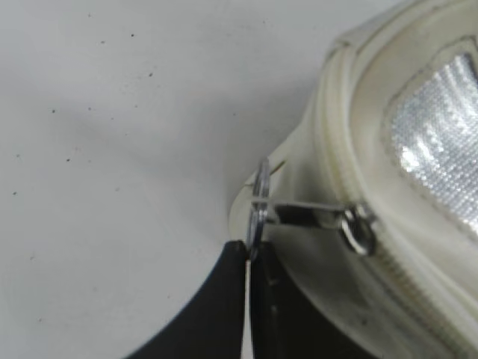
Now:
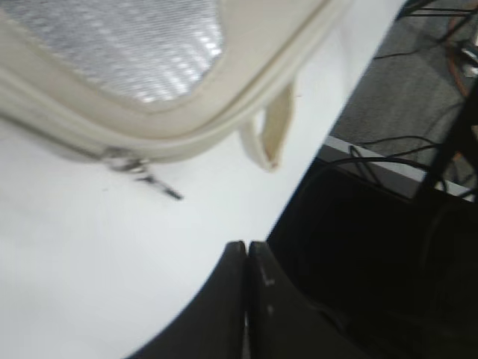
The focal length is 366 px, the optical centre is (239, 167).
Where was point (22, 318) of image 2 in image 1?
out of view
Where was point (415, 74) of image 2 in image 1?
out of view
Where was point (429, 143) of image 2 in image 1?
out of view
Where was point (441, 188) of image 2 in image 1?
out of view
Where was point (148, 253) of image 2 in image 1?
out of view
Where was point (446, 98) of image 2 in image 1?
out of view
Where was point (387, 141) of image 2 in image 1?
out of view
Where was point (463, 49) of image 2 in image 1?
out of view
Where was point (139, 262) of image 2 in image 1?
out of view
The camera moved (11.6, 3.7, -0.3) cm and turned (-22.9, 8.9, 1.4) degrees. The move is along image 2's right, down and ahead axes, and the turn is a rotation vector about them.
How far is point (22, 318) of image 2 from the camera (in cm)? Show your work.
In image 1: out of view, so can't triangulate
Depth by eye ≈ 22.9 cm
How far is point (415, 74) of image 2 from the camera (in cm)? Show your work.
In image 1: out of view, so can't triangulate
Depth by eye ≈ 139.5 cm
